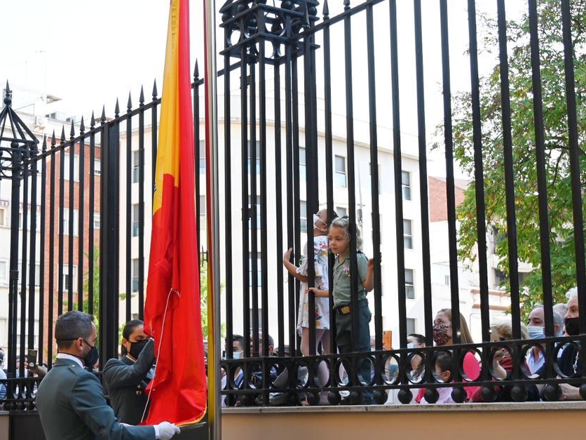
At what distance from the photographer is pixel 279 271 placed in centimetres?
631

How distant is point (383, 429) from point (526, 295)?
13982 millimetres

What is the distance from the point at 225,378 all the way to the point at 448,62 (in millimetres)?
2720

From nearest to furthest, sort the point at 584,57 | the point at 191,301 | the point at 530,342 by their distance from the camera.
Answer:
the point at 530,342, the point at 191,301, the point at 584,57

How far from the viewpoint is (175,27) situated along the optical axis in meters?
6.02

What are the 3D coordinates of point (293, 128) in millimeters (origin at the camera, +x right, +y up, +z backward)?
(2, 563, -6196)

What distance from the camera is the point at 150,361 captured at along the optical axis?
21.8 feet

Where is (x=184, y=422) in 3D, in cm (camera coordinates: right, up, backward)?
(-61, -114, -568)

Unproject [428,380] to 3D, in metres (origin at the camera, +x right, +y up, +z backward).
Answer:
(0.68, -0.81, -5.10)

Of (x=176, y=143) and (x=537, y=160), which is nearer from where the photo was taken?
(x=537, y=160)

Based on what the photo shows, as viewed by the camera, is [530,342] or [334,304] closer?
[530,342]

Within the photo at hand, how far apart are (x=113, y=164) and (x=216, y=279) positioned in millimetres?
3041

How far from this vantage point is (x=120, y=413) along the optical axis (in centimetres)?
689

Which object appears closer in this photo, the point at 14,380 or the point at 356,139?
the point at 14,380

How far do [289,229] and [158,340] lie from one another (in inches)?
40.7

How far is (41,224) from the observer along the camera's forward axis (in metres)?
9.28

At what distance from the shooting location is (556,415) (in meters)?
4.42

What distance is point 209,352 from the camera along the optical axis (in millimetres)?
5538

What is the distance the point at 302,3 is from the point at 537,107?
2224 mm

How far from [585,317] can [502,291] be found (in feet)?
96.0

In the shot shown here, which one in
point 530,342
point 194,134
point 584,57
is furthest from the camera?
point 584,57

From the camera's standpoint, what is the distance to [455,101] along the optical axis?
2019 centimetres

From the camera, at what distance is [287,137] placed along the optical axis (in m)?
6.23
